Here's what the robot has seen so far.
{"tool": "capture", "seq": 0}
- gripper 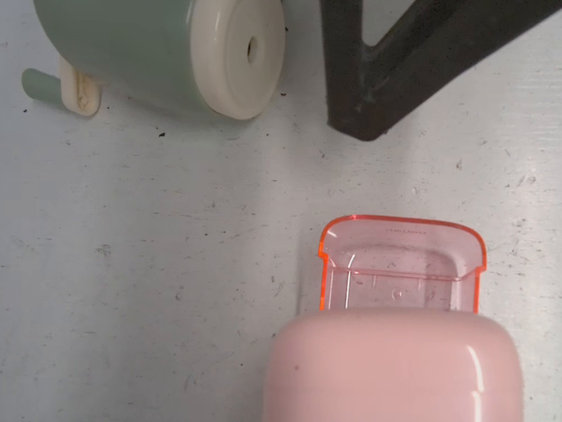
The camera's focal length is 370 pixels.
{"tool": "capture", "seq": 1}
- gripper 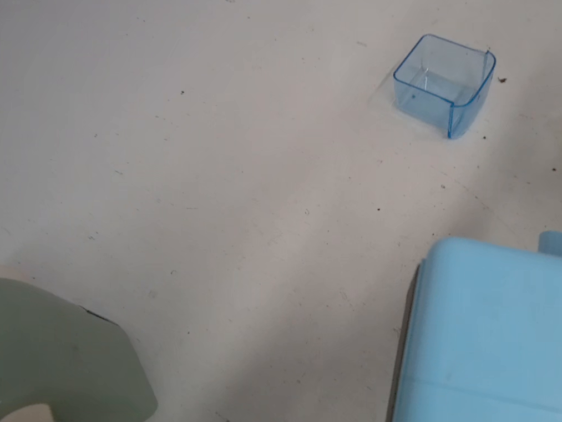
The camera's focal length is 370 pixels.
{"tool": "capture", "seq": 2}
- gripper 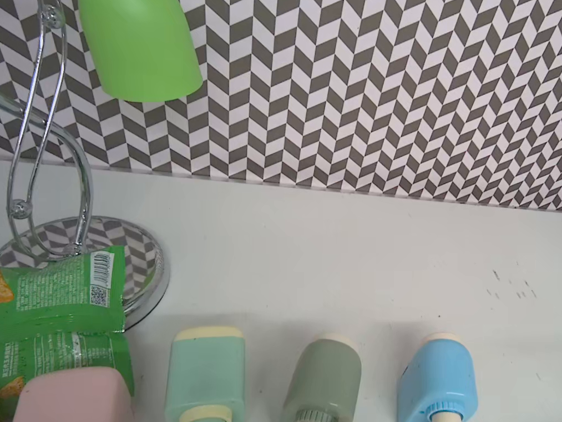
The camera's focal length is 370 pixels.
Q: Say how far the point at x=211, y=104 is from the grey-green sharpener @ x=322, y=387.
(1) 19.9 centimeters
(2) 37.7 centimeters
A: (2)
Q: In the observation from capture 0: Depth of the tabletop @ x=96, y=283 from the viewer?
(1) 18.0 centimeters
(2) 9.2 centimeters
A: (1)
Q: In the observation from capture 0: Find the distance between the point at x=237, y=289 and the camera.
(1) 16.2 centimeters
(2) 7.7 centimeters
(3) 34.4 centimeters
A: (1)
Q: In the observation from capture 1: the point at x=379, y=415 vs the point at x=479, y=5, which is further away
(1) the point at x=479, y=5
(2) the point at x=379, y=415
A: (1)
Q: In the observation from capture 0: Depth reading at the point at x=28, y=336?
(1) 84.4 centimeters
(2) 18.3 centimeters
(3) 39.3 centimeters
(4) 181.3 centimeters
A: (2)
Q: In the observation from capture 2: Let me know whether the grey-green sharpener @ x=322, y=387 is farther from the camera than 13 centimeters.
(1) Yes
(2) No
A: (1)
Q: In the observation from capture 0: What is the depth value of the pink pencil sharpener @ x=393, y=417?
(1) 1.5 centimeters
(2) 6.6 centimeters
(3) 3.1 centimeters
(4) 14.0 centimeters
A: (2)
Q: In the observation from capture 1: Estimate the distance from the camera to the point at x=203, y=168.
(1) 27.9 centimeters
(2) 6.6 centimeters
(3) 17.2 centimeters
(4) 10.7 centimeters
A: (1)
